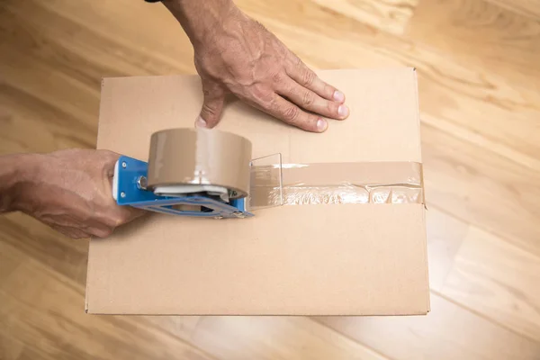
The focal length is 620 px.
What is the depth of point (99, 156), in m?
0.715
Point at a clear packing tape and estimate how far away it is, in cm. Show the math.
Location: (334, 183)
Opposite edges: (251, 183), (422, 183)
Apparent span = 422 − 251 = 171 px
Physical span ≈ 20.0 cm
Depth = focal length × physical span / apparent span = 620 × 20.0 / 171 = 72.5 cm
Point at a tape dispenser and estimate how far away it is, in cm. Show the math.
Location: (197, 175)
Opposite edges: (114, 175), (282, 175)
Apparent span = 282 − 114 = 168 px
Physical span ≈ 16.7 cm
Depth = focal length × physical span / apparent span = 620 × 16.7 / 168 = 61.6 cm
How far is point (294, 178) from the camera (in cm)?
72.8
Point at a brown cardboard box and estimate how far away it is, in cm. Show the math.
Location: (275, 236)
Opposite edges: (92, 241), (418, 203)
Apparent span = √((418 − 92)² + (241 − 203)²) = 328 px
Physical span ≈ 38.1 cm
Depth = focal length × physical span / apparent span = 620 × 38.1 / 328 = 72.0 cm
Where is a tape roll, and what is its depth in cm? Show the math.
Location: (200, 161)
Opposite edges: (148, 157), (248, 166)
Apparent span = √((248 − 148)² + (166 − 157)²) = 100 px
Physical span ≈ 9.7 cm
Depth = focal length × physical span / apparent span = 620 × 9.7 / 100 = 60.1 cm
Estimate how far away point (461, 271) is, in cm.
94.3
